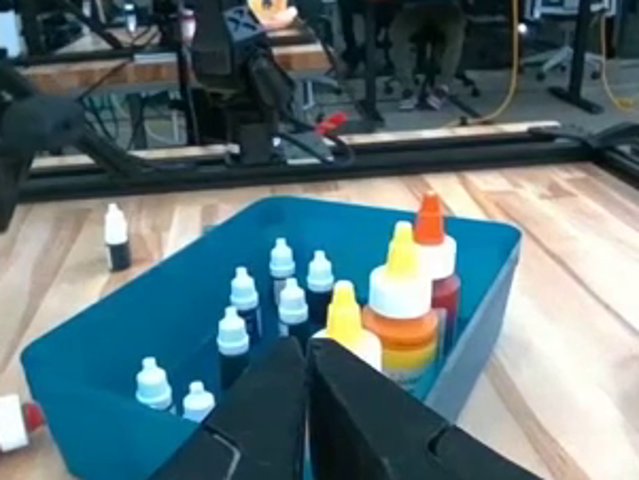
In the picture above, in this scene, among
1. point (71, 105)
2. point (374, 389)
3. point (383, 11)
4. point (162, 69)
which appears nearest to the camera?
point (374, 389)

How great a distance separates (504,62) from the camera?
13.210 feet

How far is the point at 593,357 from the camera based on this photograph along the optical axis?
42.5cm

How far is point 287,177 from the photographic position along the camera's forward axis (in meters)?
0.75

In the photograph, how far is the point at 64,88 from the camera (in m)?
1.61

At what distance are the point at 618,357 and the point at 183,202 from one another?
43.8cm

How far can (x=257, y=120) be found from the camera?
2.440 ft

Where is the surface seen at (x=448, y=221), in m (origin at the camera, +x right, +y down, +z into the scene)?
(0.079, -0.011, 0.442)

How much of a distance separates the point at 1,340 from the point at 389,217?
0.903 feet

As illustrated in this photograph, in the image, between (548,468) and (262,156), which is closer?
(548,468)

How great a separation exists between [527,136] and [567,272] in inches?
12.93

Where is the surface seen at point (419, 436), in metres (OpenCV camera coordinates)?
(0.010, 0.021, 0.075)

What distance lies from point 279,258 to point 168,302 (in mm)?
98

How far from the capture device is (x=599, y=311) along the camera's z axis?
0.48 m

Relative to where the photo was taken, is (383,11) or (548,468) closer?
(548,468)

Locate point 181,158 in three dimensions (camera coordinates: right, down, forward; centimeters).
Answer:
(-16.1, -9.5, 80.0)

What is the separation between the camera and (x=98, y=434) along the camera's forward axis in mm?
302

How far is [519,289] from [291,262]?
6.44 inches

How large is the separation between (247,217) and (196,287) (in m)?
0.07

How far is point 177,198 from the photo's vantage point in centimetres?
72.5

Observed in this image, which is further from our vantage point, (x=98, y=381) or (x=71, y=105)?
(x=71, y=105)

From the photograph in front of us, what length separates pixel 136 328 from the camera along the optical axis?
1.257 ft

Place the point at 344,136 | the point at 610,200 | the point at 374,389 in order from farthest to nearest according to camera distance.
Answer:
1. the point at 344,136
2. the point at 610,200
3. the point at 374,389
